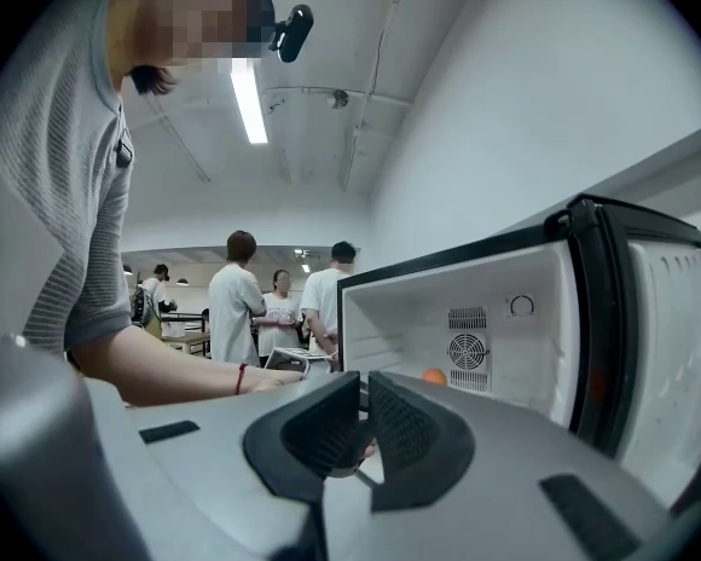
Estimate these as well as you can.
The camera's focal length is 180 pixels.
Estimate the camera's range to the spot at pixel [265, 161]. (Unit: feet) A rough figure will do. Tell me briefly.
8 feet, roughly.

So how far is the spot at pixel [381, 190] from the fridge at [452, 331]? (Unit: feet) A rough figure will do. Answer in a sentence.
My estimate is 8 feet.

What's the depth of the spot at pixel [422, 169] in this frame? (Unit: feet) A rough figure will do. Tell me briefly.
Looks like 4 feet.

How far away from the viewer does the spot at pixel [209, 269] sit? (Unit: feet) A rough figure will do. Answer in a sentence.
It's 13 feet away.

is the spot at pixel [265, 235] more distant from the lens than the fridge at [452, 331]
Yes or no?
yes

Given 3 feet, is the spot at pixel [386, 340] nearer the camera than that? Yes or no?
yes

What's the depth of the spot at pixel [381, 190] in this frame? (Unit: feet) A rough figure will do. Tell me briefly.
8 feet from the camera.

